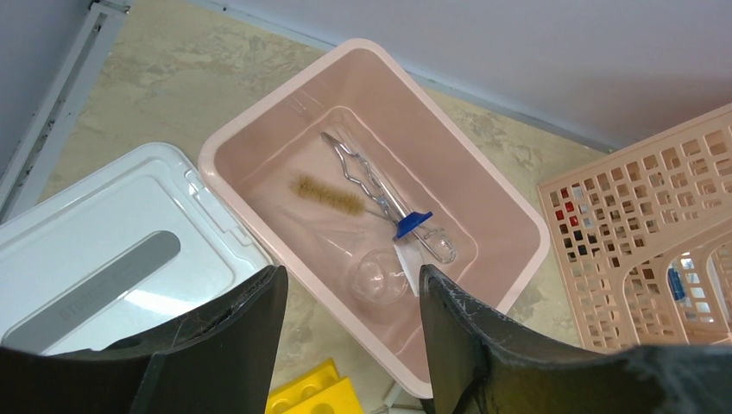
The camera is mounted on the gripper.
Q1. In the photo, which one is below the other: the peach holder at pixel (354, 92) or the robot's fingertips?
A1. The robot's fingertips.

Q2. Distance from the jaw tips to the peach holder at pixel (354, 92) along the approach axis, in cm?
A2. 30.9 cm.

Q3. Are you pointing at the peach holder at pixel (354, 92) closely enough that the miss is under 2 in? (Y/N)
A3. N.

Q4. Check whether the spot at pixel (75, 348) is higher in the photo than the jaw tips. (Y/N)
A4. N.

